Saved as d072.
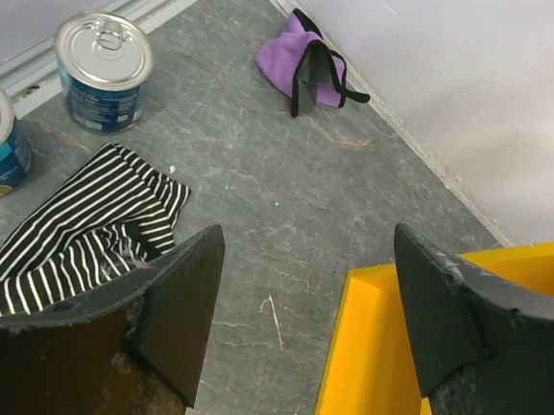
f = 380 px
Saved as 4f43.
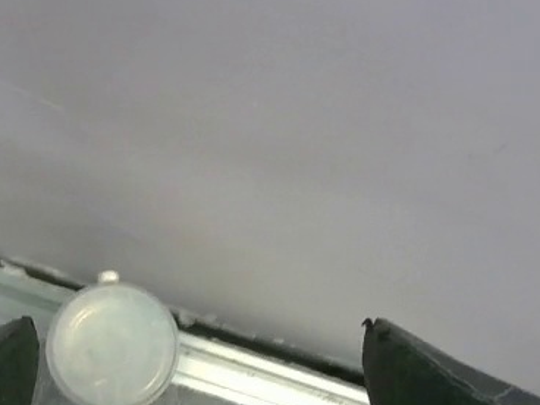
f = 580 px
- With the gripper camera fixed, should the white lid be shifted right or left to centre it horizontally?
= right
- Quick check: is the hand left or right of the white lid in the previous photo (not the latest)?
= right
